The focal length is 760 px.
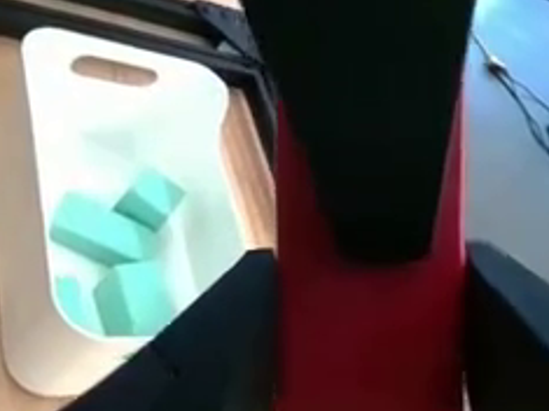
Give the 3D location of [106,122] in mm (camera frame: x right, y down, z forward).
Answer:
(-112, -56, 508)

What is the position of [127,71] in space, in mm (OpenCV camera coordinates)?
(-97, -89, 499)

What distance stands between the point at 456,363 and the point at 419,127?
3.5cm

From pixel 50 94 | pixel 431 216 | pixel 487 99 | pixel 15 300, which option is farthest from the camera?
pixel 487 99

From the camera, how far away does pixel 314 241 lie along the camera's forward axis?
0.309 feet

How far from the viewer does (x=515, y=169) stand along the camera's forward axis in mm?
3076

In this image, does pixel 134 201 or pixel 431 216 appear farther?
pixel 134 201

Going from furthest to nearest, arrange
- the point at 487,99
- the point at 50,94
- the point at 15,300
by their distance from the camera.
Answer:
the point at 487,99, the point at 50,94, the point at 15,300

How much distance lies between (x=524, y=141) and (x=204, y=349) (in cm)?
342.8

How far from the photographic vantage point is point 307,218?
0.094 metres

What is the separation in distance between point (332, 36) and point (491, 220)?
2.749 metres

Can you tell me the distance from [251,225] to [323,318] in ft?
1.568

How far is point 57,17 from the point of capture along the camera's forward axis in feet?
1.858

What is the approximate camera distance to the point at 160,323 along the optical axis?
448mm

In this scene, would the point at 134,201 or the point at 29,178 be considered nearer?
the point at 29,178

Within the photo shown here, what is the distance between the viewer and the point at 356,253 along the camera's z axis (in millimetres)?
92

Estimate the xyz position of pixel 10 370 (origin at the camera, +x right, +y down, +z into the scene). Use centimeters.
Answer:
(-13.5, 8.4, 39.8)

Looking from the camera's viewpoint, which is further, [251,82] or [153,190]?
[251,82]

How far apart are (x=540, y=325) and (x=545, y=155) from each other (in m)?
3.491

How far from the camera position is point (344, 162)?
7.9 cm

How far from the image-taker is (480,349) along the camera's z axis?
0.089m

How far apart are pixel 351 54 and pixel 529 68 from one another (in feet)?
13.267

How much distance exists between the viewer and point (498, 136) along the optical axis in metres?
3.173
